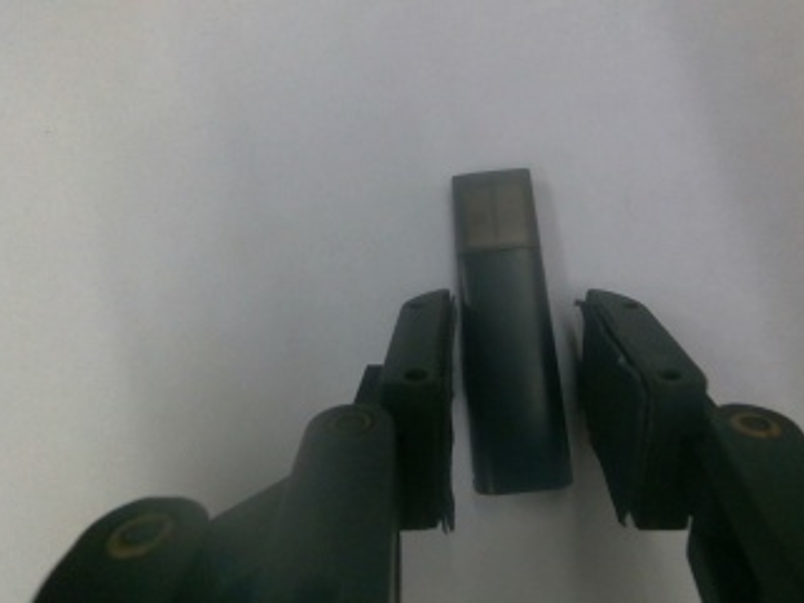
Measure the width of the small dark flat stick at (x=508, y=340) from the image. Measure in cm. Tell me briefly. Just about 1.5 centimeters.
I'm curious how long the small dark flat stick at (x=508, y=340) is. Measure in cm. Answer in a sentence. That's around 5.3 centimeters.
Estimate the camera's range to the small dark flat stick at (x=508, y=340). Measure in cm. Answer in a sentence. It's 8.9 centimeters away.
